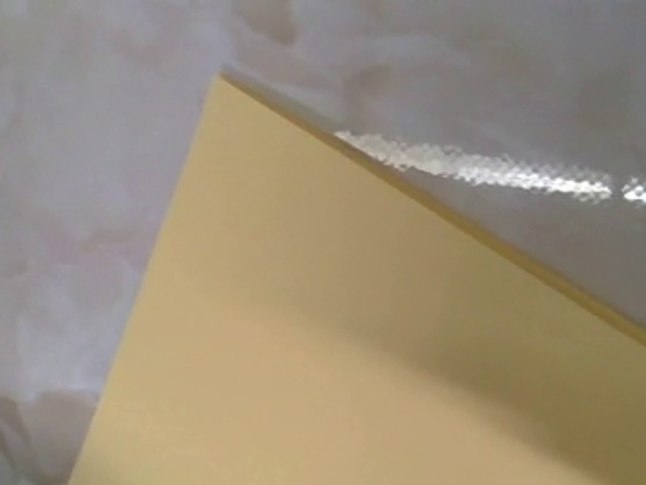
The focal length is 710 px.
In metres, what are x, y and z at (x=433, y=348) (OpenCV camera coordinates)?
(0.018, 0.017, 0.115)

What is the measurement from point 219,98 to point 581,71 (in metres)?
0.062

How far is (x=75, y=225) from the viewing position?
15.1 cm

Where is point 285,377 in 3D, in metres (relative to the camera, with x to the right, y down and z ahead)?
(-0.007, 0.025, 0.130)

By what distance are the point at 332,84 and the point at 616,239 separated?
5.1 centimetres

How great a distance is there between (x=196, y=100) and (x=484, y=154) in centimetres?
5.5

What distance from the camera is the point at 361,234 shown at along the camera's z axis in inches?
4.68

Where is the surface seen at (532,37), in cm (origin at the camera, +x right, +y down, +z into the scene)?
(3.0, -2.9, 10.2)

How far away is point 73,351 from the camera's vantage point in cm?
15.7

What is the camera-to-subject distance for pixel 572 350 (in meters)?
0.104

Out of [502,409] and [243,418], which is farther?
[243,418]

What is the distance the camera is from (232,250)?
0.132 meters

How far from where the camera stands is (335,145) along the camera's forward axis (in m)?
0.119

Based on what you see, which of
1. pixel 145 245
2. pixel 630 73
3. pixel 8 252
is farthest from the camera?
pixel 8 252

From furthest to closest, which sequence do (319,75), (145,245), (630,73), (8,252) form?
(8,252), (145,245), (319,75), (630,73)

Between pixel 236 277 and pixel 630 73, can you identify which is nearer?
pixel 630 73

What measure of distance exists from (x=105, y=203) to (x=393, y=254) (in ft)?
0.210

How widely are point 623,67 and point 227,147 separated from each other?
6.7cm

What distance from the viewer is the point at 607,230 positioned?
100 mm

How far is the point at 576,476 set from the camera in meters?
0.106

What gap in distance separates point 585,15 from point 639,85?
0.012 m

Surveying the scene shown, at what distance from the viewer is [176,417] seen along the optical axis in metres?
0.144

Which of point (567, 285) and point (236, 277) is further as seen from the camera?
point (236, 277)
